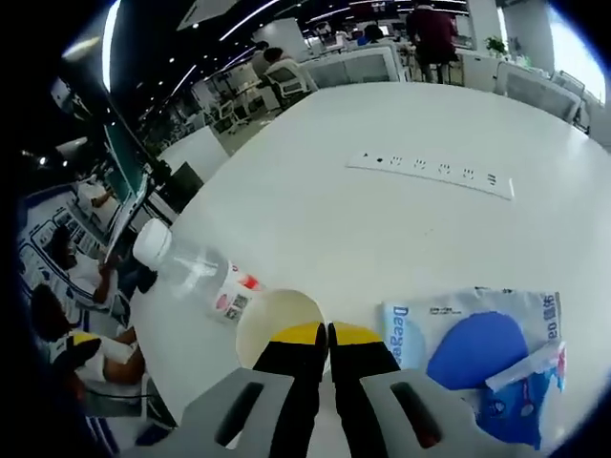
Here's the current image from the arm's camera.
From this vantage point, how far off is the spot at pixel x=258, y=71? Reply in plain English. The camera's distance to the spot at pixel x=258, y=71 comes out to 218.4 cm.
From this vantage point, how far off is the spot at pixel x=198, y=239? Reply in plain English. The camera's distance to the spot at pixel x=198, y=239 comes out to 40.4 cm.
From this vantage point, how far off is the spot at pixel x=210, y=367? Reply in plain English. The camera's distance to the spot at pixel x=210, y=367 comes out to 21.6 cm.
